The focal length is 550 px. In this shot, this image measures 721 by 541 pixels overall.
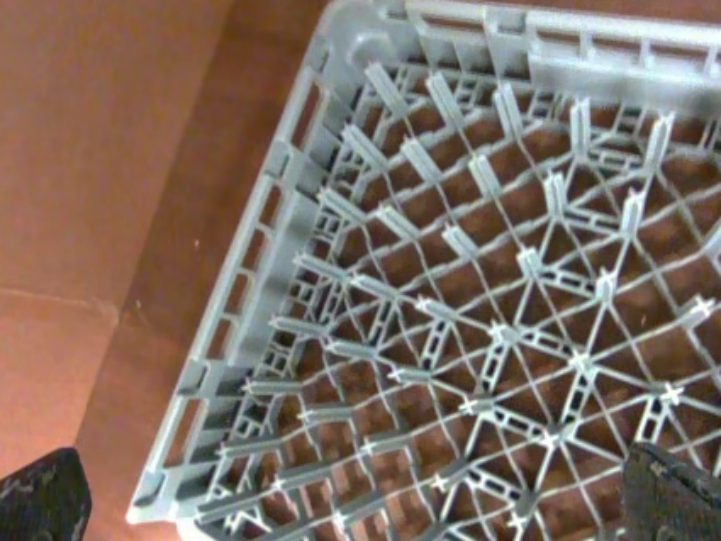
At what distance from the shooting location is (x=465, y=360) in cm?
43.6

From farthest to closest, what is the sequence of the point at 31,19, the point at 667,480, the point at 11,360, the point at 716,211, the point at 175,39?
the point at 175,39
the point at 11,360
the point at 31,19
the point at 716,211
the point at 667,480

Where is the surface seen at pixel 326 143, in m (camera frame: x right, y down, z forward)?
(-0.031, -0.116, 0.505)

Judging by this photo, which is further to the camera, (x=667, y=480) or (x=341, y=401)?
(x=341, y=401)

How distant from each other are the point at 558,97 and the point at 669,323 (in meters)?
0.199

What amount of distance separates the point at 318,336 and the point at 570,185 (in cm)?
24.6

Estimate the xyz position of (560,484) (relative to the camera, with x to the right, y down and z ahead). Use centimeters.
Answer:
(14.6, 15.6, 39.8)

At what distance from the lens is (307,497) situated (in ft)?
1.568

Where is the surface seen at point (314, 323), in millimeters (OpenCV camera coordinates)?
(-40, 47, 488)

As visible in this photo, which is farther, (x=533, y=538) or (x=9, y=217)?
(x=9, y=217)

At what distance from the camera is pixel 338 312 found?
49.4 cm

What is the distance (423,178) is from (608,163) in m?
0.149

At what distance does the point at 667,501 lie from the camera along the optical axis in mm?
75

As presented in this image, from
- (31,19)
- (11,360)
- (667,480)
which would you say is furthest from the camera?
(11,360)

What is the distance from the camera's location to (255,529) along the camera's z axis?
0.487m

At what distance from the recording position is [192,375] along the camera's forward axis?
44.7cm

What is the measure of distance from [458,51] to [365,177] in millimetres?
132

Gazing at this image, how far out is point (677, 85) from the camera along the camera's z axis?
15.30 inches

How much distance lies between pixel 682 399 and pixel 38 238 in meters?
0.546

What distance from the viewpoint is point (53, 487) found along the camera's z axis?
0.285 ft

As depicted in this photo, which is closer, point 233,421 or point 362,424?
point 362,424

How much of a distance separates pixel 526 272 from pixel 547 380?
0.085 metres

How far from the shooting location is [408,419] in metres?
0.453
